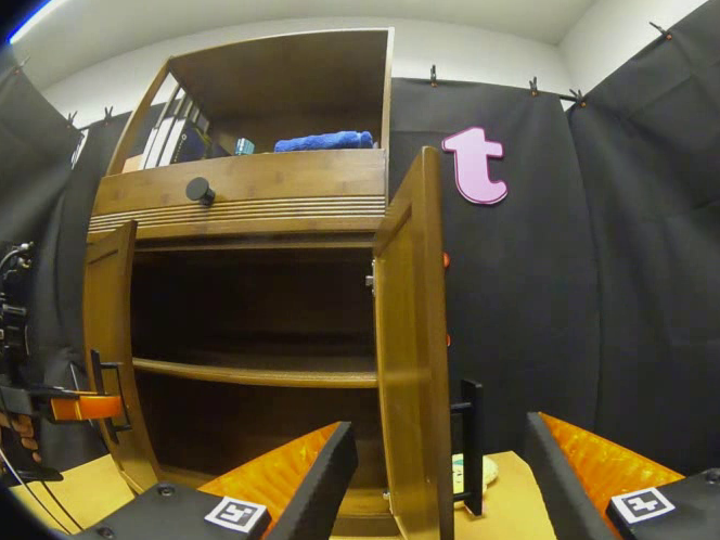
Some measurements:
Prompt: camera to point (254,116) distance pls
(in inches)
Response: About 38.4 inches from the camera.

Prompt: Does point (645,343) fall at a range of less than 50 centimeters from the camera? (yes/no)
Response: No

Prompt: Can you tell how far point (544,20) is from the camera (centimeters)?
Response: 159.9 centimeters or so.

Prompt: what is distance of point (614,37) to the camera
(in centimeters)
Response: Close to 119.3 centimeters.

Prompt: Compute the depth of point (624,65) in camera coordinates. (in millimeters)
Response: It's 749 millimeters away.

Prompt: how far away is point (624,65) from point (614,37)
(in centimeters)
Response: I'd say 104.2 centimeters.

